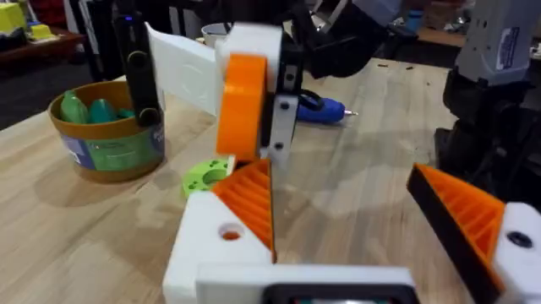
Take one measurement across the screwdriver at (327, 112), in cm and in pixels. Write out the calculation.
True span ≈ 4.6 cm
Endpoints: (327, 98), (327, 123)
Span in pixels = 123 − 98 = 25 px
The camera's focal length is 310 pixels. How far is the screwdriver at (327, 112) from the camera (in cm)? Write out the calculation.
Distance = focal length × true span ÷ span in pixels = 310 × 4.6 ÷ 25 = 57.0 cm
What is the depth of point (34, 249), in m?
0.335
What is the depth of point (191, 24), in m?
2.783
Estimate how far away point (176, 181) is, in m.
0.435
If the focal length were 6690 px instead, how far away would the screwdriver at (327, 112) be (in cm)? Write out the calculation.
Distance = focal length × true span ÷ span in pixels = 6690 × 4.6 ÷ 25 = 1231.0 cm
